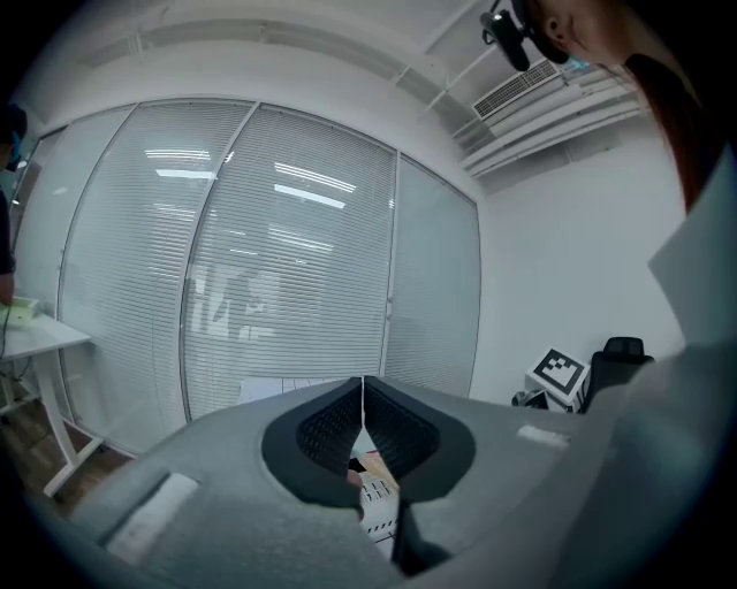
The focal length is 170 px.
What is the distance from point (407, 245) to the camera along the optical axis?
113.6 centimetres

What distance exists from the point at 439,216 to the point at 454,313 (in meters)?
0.81

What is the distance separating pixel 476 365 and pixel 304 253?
169.4cm

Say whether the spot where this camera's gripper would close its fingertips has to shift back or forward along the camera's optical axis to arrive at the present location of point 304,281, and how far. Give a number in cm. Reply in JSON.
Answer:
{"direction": "forward", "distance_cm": 73.7}

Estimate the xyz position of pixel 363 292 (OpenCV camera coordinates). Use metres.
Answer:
(-0.028, -0.001, 0.984)

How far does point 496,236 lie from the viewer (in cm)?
155.9

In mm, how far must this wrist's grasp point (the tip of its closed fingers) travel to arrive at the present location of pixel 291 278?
819

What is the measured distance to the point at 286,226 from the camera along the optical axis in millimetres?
818

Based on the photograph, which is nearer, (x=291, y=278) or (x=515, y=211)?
(x=291, y=278)

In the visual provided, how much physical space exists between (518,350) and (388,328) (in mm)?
1216

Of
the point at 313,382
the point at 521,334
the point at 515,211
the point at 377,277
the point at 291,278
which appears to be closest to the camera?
the point at 313,382

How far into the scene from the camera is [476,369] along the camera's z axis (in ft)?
4.61

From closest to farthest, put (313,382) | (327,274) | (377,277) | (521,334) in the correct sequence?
(313,382) → (327,274) → (377,277) → (521,334)

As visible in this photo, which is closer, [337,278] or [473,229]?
[337,278]

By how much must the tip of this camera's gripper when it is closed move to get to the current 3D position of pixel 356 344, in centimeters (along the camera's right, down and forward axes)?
(-7.4, 23.6, 83.7)

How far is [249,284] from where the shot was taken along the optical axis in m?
0.73

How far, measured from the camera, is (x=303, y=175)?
0.86 meters

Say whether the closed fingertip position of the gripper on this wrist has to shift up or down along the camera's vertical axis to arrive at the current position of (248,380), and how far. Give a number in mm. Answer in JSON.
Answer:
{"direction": "down", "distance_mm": 343}

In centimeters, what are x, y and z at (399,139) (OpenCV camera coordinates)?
(26.3, -131.4, 118.9)

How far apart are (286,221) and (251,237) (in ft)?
0.64

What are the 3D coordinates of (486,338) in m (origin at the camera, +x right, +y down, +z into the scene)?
(1.129, 0.439, 1.446)

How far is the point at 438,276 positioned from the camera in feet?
4.10

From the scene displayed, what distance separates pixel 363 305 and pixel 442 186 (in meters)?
1.33

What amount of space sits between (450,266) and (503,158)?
1393 mm

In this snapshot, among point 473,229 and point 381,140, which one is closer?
point 381,140

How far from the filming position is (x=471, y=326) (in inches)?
56.04

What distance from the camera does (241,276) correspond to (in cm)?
71.6
